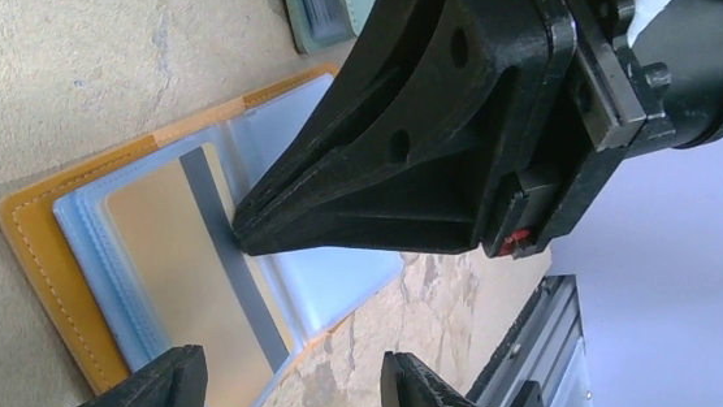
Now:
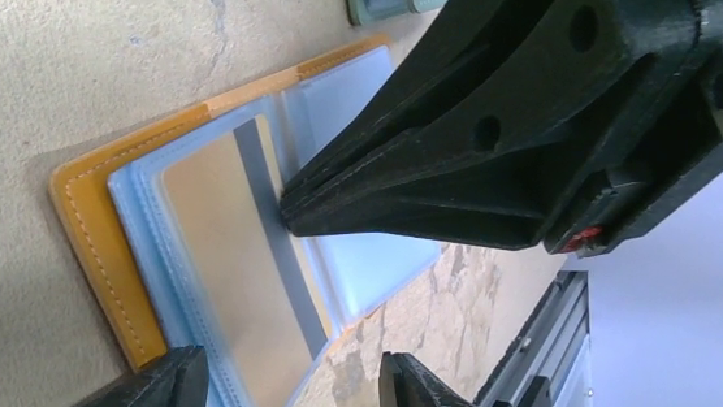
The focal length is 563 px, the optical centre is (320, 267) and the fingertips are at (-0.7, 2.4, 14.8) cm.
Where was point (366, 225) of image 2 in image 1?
[315, 240]
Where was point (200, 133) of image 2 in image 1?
[146, 161]
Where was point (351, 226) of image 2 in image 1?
[301, 242]
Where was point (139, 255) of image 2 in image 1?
[90, 277]
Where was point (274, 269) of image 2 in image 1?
[229, 287]
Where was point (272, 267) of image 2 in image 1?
[227, 285]
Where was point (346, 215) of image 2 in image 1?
[292, 231]
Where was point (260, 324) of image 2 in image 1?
[217, 340]
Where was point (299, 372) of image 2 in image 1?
[260, 385]
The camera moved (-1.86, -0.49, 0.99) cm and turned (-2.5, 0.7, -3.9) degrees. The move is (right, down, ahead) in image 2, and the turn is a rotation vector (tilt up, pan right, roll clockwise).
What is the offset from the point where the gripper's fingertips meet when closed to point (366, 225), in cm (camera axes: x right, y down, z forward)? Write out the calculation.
Same point in image 1: (315, 240)
Lens distortion: small
Without the rotation = (315, 240) rotated by (2.5, -0.7, 3.9) degrees = (311, 215)
Shift in x = 311 - 366 = -55 px
Pixels from centre = 311 - 320 = -9 px
Depth = (focal length * move right - pixels from centre * move ahead) / shift = (563 * (-1.86) - (-9) * 0.99) / (-55) = (-1047.18 - (-8.91)) / (-55) = -1038.27 / (-55) = 18.9 cm
Right of the camera = (x - centre x) * depth / focal length = (366 - 320) * 18.9 / 563 = 1.5 cm
Down from the camera = (y - centre y) * depth / focal length = (225 - 267) * 18.9 / 563 = -1.4 cm
From the fingertips = (right, down, depth) - fingertips = (1.5, -1.4, 18.9) - (-0.7, 2.4, 14.8) = (2.2, -3.8, 4.1) cm
Between the fingers? no
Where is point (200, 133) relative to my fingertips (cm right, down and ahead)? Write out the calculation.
Same point in image 1: (146, 161)
Lens distortion: small
Without the rotation = (146, 161) rotated by (2.5, -0.7, 3.9) degrees = (145, 123)
Shift in x = 145 - 200 = -55 px
Pixels from centre = 145 - 320 = -175 px
Depth = (focal length * move right - pixels from centre * move ahead) / shift = (563 * (-1.86) - (-175) * 0.99) / (-55) = (-1047.18 - (-173.25)) / (-55) = -873.93 / (-55) = 15.9 cm
Right of the camera = (x - centre x) * depth / focal length = (200 - 320) * 15.9 / 563 = -3.4 cm
Down from the camera = (y - centre y) * depth / focal length = (133 - 267) * 15.9 / 563 = -3.8 cm
From the fingertips = (right, down, depth) - fingertips = (-3.4, -3.8, 15.9) - (-0.7, 2.4, 14.8) = (-2.7, -6.2, 1.1) cm
Between the fingers? no
